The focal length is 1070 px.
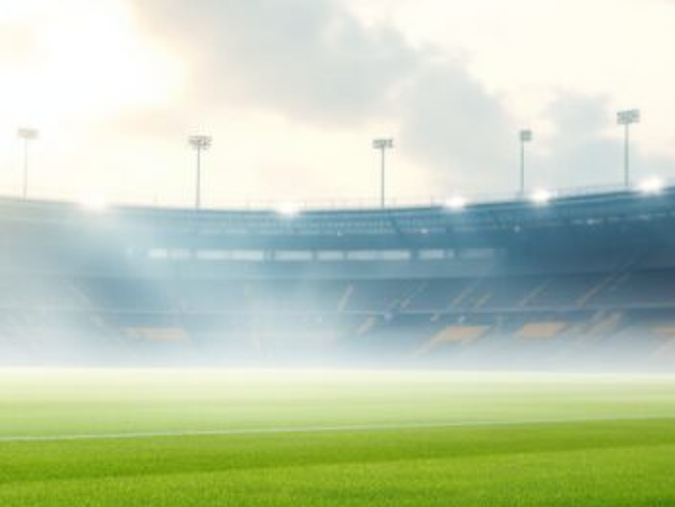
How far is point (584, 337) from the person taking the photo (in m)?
48.0

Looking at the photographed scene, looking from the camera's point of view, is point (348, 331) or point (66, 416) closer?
point (66, 416)

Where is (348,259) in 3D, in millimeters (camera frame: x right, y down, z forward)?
(630, 333, 60543)

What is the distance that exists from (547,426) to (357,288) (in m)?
50.1

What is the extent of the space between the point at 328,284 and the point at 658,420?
4986 centimetres

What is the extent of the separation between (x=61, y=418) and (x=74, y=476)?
4.89 metres

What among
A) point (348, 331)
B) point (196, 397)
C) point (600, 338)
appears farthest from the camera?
point (348, 331)

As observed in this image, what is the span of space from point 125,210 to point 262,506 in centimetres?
5506

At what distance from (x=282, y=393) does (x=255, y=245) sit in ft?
146

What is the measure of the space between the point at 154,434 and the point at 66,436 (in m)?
0.67

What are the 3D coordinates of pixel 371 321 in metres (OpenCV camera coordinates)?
(1.85, 3.65, 57.31)

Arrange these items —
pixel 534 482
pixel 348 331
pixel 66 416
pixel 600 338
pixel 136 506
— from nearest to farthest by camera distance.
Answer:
pixel 136 506, pixel 534 482, pixel 66 416, pixel 600 338, pixel 348 331

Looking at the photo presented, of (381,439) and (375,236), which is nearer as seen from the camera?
(381,439)

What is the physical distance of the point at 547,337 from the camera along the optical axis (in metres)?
49.1

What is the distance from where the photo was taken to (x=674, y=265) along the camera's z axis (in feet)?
164

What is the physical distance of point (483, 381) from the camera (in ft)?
83.8

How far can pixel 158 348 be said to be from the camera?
54484mm

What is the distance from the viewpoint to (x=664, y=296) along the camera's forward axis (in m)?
48.5

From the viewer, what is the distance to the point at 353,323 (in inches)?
2277

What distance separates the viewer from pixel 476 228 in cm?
5480

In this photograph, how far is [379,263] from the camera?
5987 centimetres

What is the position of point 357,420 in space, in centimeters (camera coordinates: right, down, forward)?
(20, 164, 1049)

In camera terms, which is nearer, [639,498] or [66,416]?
[639,498]
